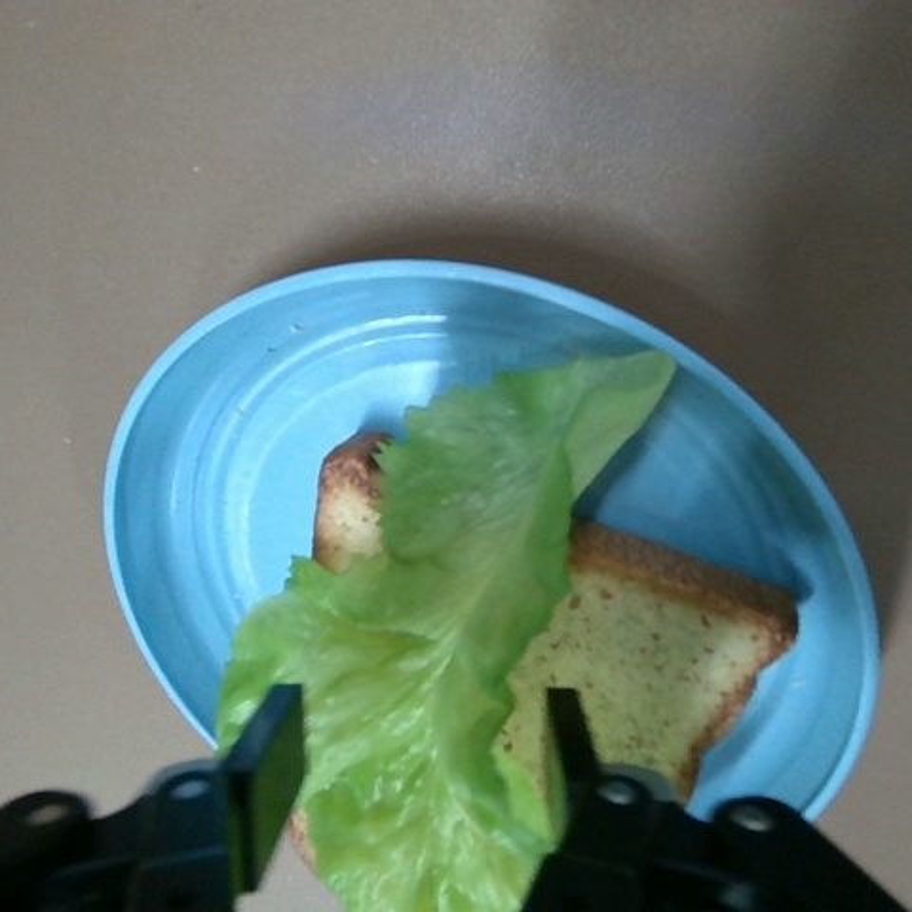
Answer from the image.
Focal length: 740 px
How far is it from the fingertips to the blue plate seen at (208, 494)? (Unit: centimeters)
9.8
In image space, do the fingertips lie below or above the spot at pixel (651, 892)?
above
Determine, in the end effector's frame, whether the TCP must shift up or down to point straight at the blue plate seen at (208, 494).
up
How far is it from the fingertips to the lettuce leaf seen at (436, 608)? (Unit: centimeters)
3.0
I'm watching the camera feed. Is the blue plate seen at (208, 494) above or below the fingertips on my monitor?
above
